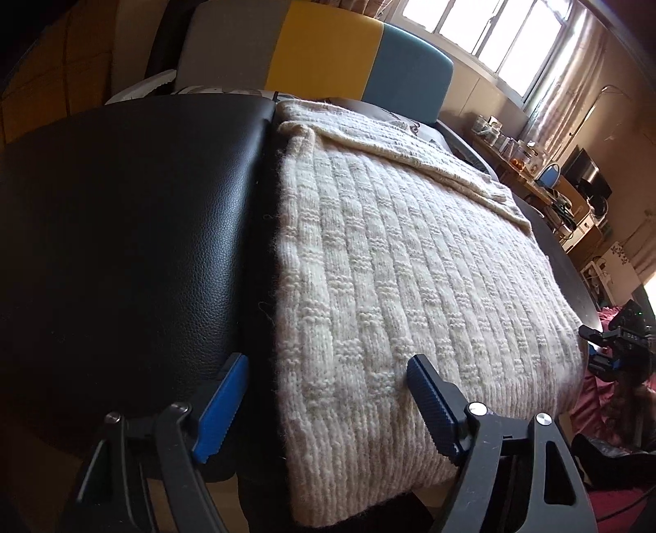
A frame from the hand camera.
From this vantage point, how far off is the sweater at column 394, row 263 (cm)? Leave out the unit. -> 16.4
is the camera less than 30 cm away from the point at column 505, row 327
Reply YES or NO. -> YES
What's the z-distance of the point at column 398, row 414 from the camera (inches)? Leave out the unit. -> 4.3
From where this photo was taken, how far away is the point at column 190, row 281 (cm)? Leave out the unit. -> 13.5
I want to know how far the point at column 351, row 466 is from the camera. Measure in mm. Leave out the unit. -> 94
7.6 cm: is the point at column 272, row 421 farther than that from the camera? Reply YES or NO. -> YES
